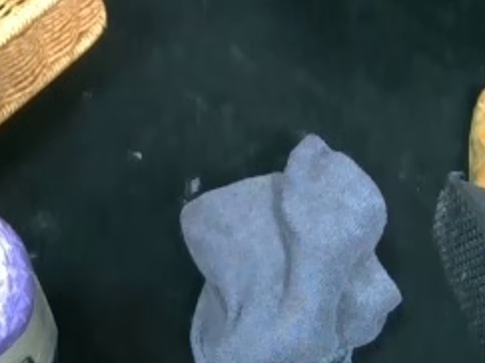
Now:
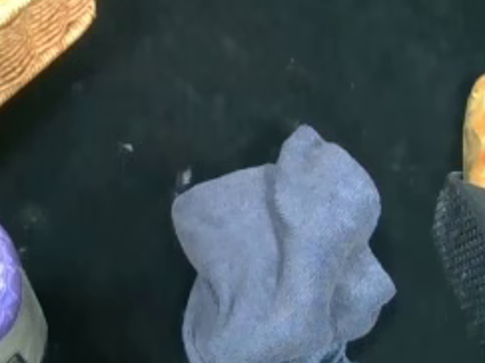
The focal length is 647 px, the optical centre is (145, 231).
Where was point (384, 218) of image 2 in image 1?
[390, 226]
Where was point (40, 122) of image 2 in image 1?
[52, 130]
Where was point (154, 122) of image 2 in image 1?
[163, 131]
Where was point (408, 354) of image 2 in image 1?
[413, 361]
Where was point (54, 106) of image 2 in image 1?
[65, 115]
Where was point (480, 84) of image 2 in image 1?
out of view
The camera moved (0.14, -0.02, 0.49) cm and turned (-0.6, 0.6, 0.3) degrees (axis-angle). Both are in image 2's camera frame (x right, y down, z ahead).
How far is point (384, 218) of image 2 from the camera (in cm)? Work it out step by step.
In image 1: (390, 226)
Lens distortion: small
Corrected for the turn = (390, 226) rotated by (0.6, -0.6, -0.3) degrees = (382, 218)
Shift in x = 382 − 384 = -2 px, too small to triangulate
Estimated depth ≈ 34.5 cm
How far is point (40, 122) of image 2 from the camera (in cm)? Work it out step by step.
In image 1: (52, 130)
Lens distortion: small
Corrected for the turn = (52, 130) rotated by (0.6, -0.6, -0.3) degrees = (44, 123)
Shift in x = 44 − 40 = 4 px, too small to triangulate
Estimated depth ≈ 34.7 cm
